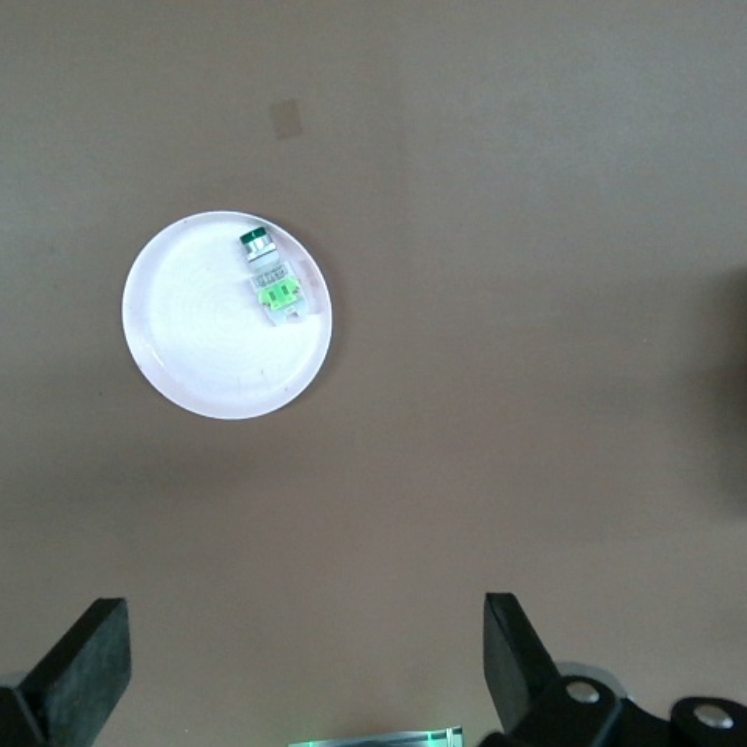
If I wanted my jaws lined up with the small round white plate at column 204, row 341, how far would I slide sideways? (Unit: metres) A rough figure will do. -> Left: 0.12 metres.
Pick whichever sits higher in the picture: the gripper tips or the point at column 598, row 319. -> The point at column 598, row 319.
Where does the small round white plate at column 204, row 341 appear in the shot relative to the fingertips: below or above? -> Above.
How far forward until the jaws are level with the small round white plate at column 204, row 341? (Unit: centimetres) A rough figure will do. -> Around 39 centimetres.
